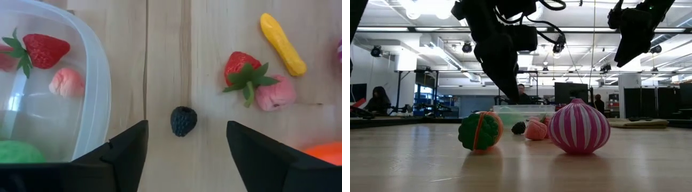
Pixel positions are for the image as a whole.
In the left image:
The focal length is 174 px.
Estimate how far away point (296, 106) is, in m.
0.157
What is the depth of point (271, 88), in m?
0.138
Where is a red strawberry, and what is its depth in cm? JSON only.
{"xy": [45, 49], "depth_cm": 14.8}
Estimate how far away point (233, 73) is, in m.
0.137
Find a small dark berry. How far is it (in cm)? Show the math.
Position in the image: (183, 121)
Edge pixels: (183, 106), (183, 136)
Span in pixels = 136 − 106 = 30 px
Physical span ≈ 2.6 cm
Distance = focal length × physical span / span in pixels = 174 × 2.6 / 30 = 15.1 cm
